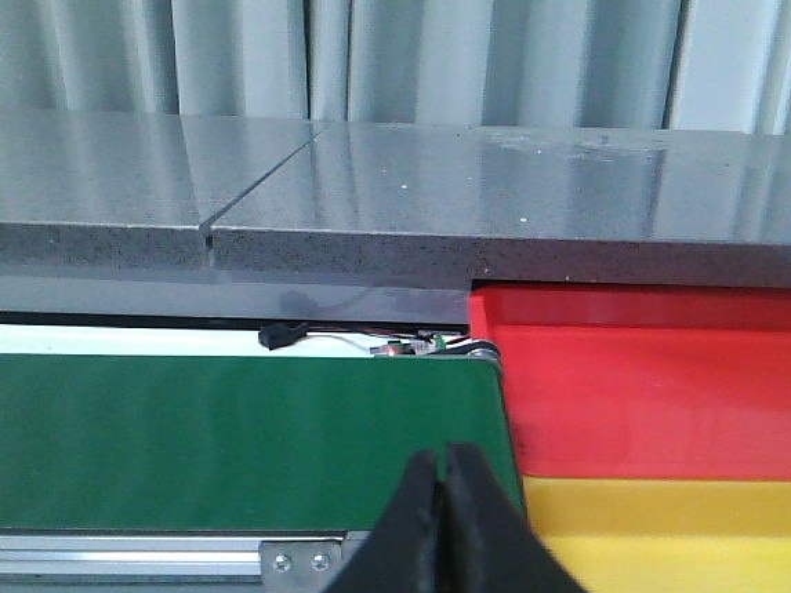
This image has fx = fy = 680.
Between the smooth yellow tray at [725, 571] and the image centre, which has the smaller pixel x-coordinate, the object or the centre?
Answer:
The centre
Once the photo is flipped left to right, which side of the frame holds the shallow red plastic tray at [632, 382], right or left?
Answer:
Left
